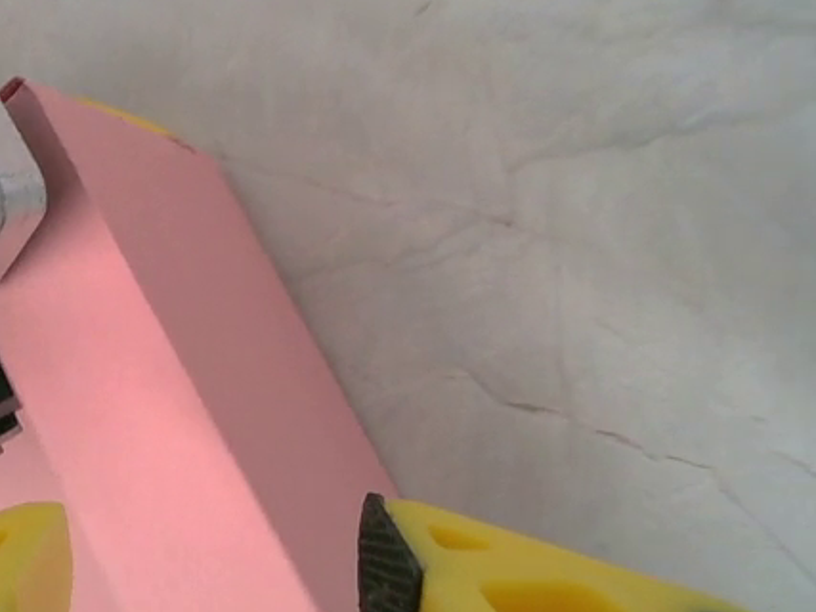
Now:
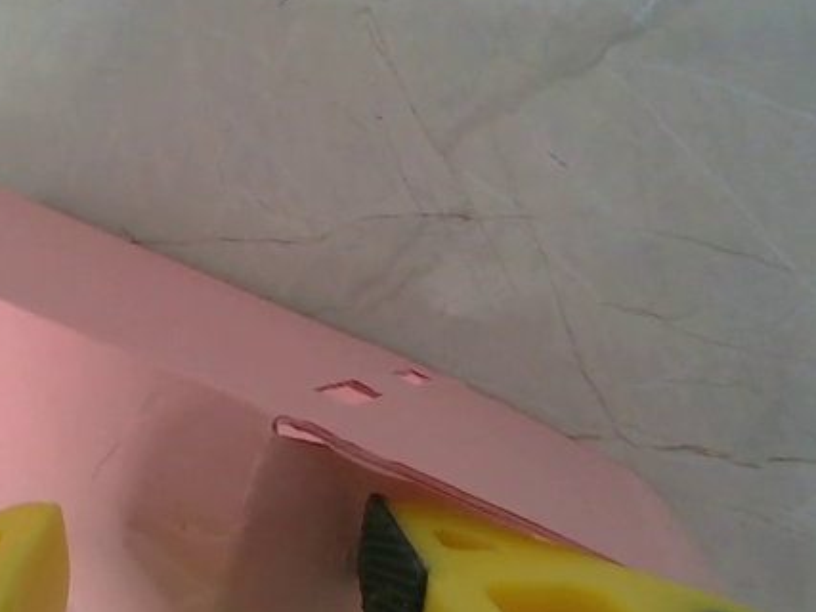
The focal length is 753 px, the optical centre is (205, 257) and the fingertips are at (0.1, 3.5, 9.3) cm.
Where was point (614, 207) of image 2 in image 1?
[622, 252]
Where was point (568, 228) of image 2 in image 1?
[583, 257]
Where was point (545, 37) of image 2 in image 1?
[615, 112]
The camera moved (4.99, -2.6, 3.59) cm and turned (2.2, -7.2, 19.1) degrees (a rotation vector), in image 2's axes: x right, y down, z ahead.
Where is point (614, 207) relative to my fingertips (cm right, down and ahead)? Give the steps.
In image 1: (622, 252)
Lens distortion: small
Corrected for the turn = (622, 252) rotated by (-2.2, 7.2, -19.1) degrees = (730, 118)
Disparity in x = 730 - 614 = 116 px
Pixels from centre = 730 - 205 = 525 px
Depth = (focal length * move right - pixels from centre * move ahead) / disparity = (753 * 4.99 - 525 * 3.59) / 116 = (3757.47 - 1884.75) / 116 = 1872.72 / 116 = 16.1 cm
Right of the camera = (x - centre x) * depth / focal length = (614 - 205) * 16.1 / 753 = 8.7 cm
Down from the camera = (y - centre y) * depth / focal length = (207 - 257) * 16.1 / 753 = -1.1 cm
Offset = (right, down, depth) - fingertips = (8.7, -1.1, 16.1) - (0.1, 3.5, 9.3) = (8.6, -4.6, 6.8) cm
Would the fingertips close on that exact spot? no
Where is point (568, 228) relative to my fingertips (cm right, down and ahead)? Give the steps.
In image 1: (583, 257)
Lens distortion: small
Corrected for the turn = (583, 257) rotated by (-2.2, 7.2, -19.1) degrees = (689, 137)
Disparity in x = 689 - 568 = 121 px
Pixels from centre = 689 - 205 = 484 px
Depth = (focal length * move right - pixels from centre * move ahead) / disparity = (753 * 4.99 - 484 * 3.59) / 121 = (3757.47 - 1737.56) / 121 = 2019.91 / 121 = 16.7 cm
Right of the camera = (x - centre x) * depth / focal length = (568 - 205) * 16.7 / 753 = 8.1 cm
Down from the camera = (y - centre y) * depth / focal length = (228 - 257) * 16.7 / 753 = -0.6 cm
Offset = (right, down, depth) - fingertips = (8.1, -0.6, 16.7) - (0.1, 3.5, 9.3) = (8.0, -4.1, 7.4) cm
Would the fingertips close on that exact spot? no
